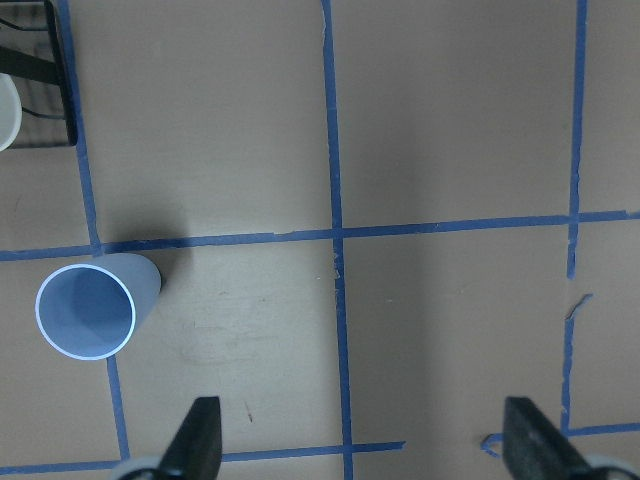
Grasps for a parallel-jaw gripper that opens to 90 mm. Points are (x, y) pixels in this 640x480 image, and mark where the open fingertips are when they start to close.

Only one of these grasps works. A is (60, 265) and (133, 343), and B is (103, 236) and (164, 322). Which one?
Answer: A

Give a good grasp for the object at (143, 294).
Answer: [[68, 259], [133, 343]]

